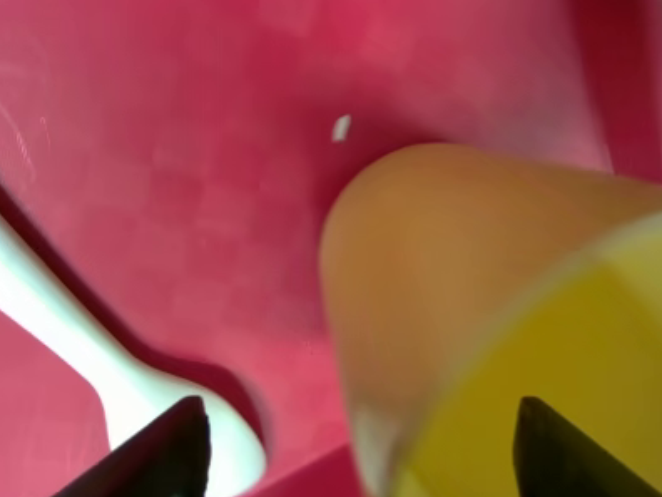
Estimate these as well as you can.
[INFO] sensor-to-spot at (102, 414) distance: 14.8 centimeters.
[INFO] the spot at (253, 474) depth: 16.2 centimeters.
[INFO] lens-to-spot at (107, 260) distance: 13.2 centimeters.
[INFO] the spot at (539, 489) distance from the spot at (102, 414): 11.4 centimeters.
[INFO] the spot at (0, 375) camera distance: 13.8 centimeters.
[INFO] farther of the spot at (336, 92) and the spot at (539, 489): The spot at (336, 92).
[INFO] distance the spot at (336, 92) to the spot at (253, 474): 11.1 centimeters.
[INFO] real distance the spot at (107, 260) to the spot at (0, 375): 4.0 centimeters.
